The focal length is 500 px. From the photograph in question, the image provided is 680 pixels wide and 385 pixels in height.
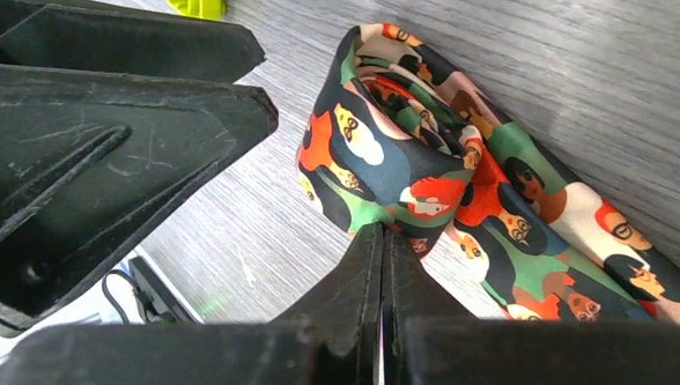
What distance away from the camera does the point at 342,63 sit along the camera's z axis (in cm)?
13.7

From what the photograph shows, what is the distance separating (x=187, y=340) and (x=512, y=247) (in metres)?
0.12

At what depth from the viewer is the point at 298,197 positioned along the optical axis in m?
0.24

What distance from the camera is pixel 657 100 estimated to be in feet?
0.35

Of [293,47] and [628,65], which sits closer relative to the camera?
[628,65]

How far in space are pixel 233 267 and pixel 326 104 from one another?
0.705ft

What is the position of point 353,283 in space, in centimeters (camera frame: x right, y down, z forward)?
(0.3, 1.8, 9.8)

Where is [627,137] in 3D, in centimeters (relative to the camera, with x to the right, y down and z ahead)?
(7.0, -1.3, 11.4)

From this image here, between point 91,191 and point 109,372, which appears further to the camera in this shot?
point 91,191

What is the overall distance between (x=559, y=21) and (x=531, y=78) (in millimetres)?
16

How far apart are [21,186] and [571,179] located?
5.38 inches

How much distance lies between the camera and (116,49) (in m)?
0.16

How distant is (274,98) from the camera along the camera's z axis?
227 mm

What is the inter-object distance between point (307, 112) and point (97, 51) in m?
0.08

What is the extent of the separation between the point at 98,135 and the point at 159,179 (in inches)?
0.73

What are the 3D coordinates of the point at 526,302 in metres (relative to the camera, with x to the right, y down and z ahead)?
(0.054, 0.032, 0.141)

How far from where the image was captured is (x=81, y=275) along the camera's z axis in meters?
0.14

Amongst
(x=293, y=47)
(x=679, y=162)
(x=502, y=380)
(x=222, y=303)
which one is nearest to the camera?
(x=502, y=380)

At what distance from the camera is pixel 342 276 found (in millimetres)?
103

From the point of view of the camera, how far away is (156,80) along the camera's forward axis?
0.412 feet

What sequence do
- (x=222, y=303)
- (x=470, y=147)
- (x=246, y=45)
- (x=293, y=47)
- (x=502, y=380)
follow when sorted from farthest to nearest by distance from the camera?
(x=222, y=303)
(x=293, y=47)
(x=246, y=45)
(x=470, y=147)
(x=502, y=380)

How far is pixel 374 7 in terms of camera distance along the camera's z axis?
16.4cm
